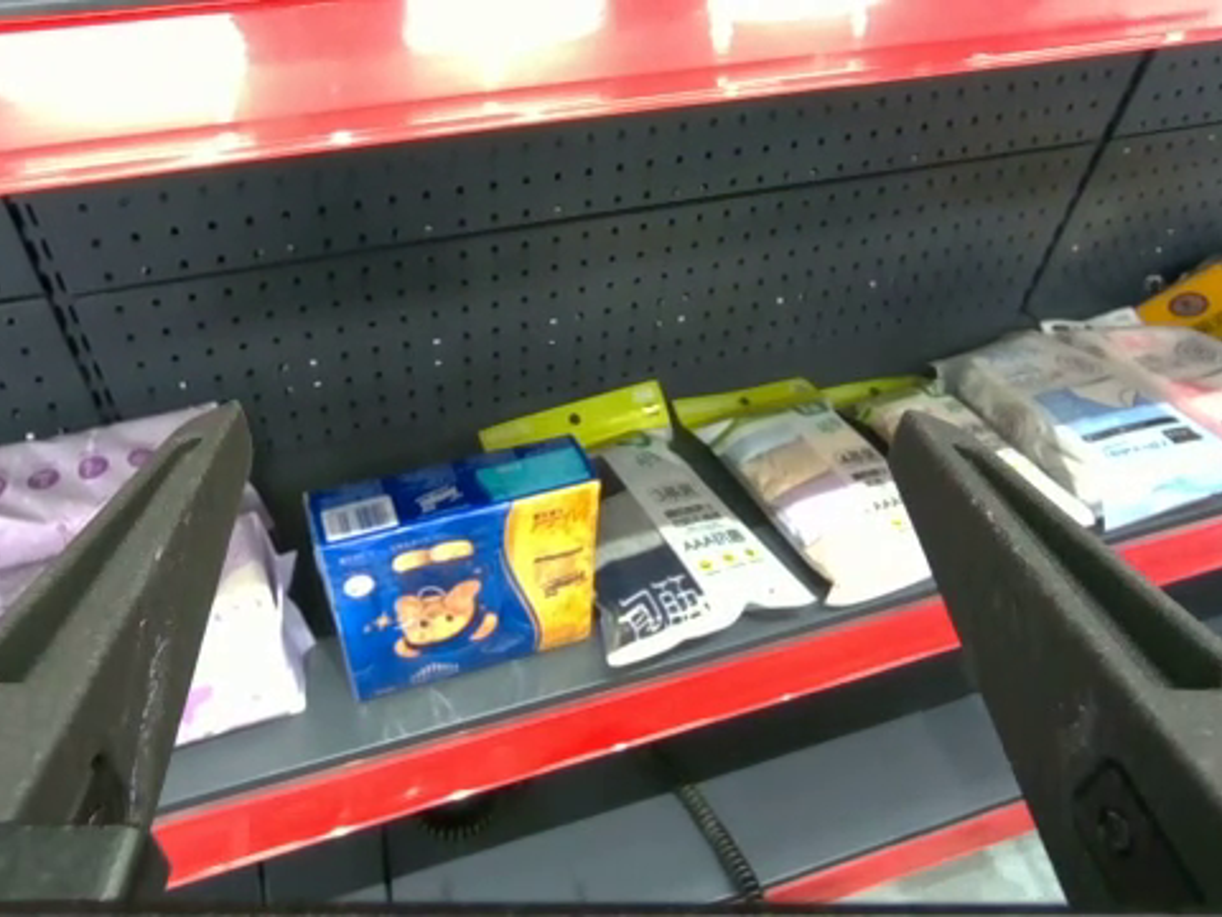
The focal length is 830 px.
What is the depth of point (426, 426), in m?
0.703
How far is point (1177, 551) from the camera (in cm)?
63.2
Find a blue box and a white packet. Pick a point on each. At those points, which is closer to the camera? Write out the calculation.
Blue box: pixel (454, 543), depth: about 45.8 cm
White packet: pixel (815, 475), depth: about 63.4 cm
Comparison: 45.8 < 63.4
Closer to the camera: blue box
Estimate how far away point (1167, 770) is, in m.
0.073
